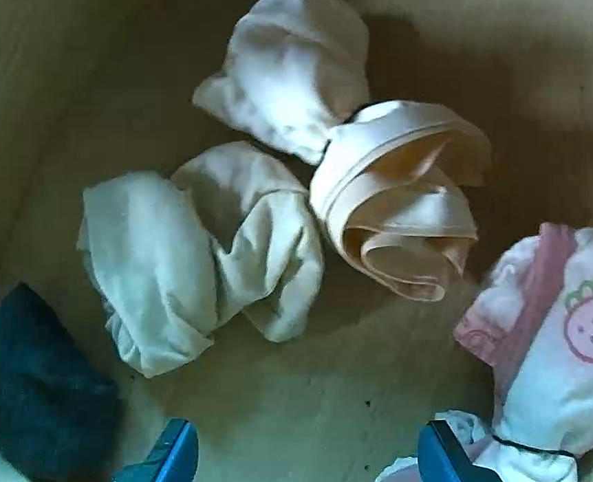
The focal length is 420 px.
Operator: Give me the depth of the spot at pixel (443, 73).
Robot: The depth is 17.3cm.
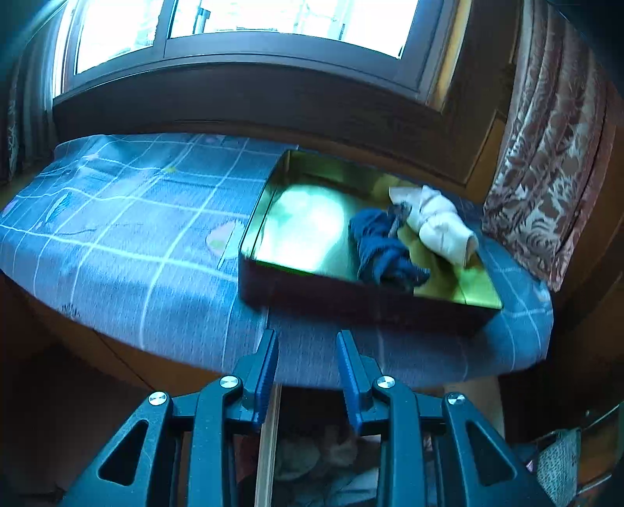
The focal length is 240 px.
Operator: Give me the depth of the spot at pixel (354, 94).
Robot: The depth is 36.7cm.
